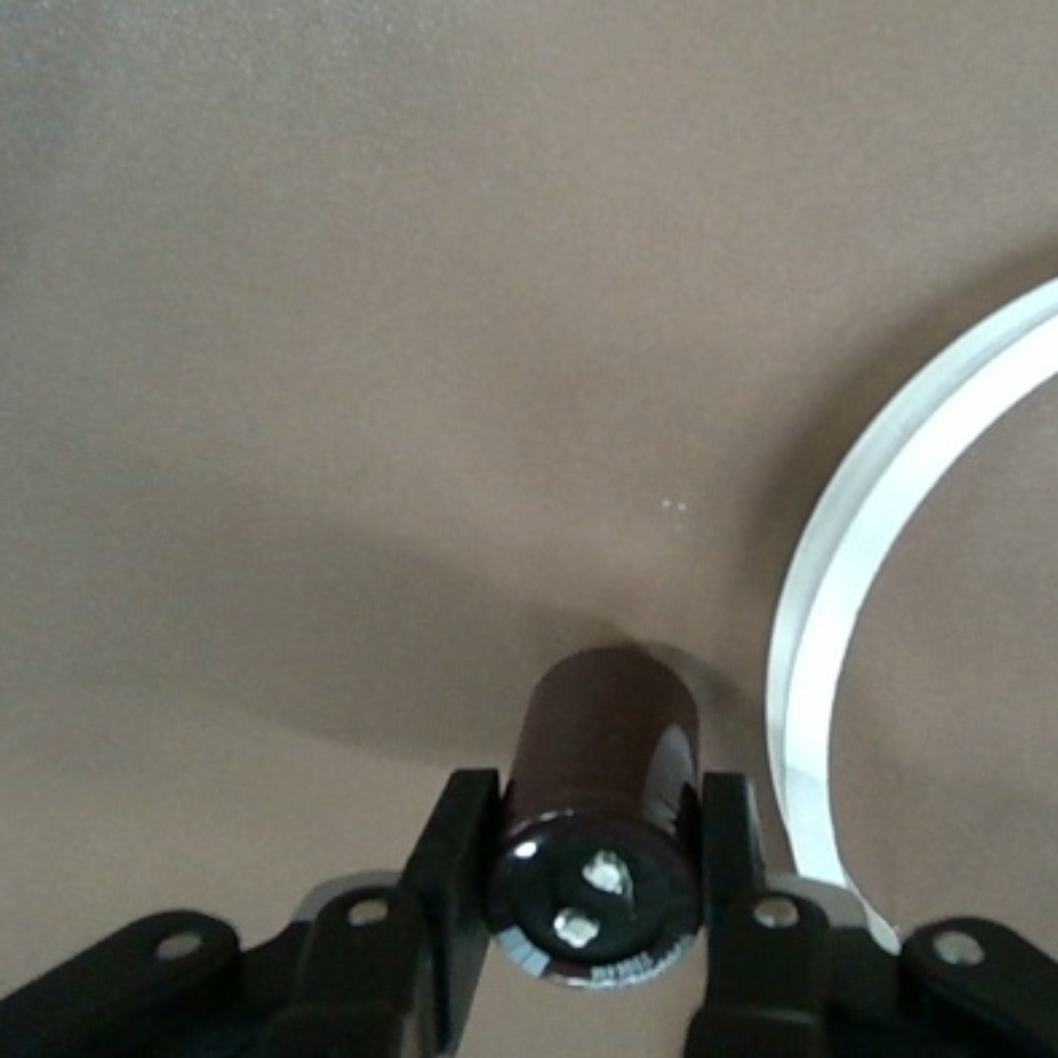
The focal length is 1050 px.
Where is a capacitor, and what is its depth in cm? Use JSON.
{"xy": [596, 876], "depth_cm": 13.7}
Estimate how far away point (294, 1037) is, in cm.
8.9
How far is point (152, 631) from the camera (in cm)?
18.2
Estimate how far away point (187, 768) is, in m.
0.189
